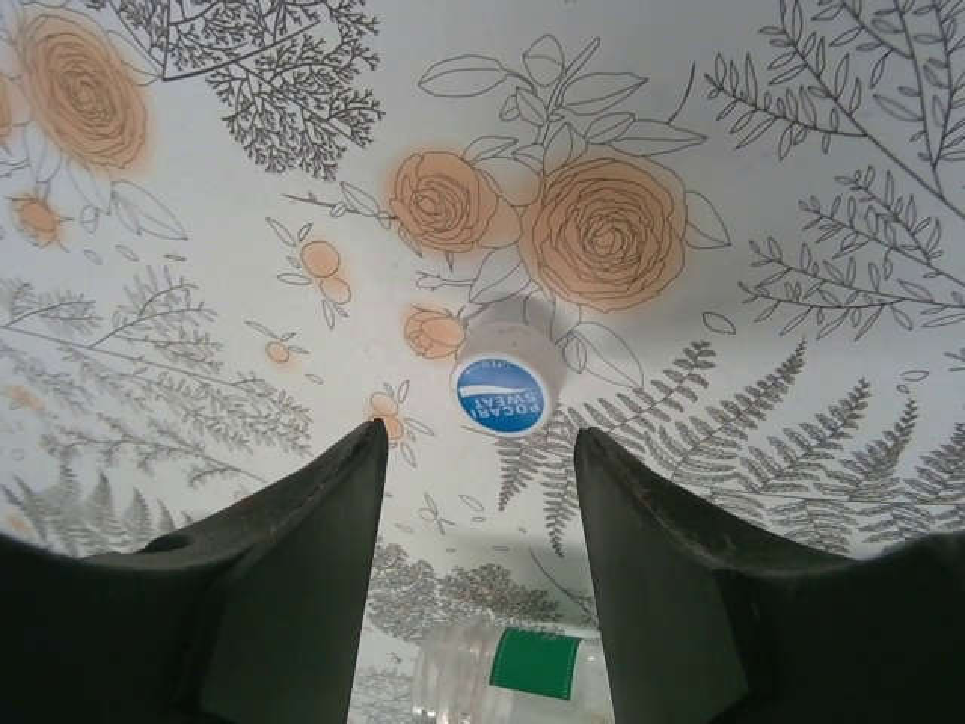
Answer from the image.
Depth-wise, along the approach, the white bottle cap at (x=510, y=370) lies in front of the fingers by 0.6 in.
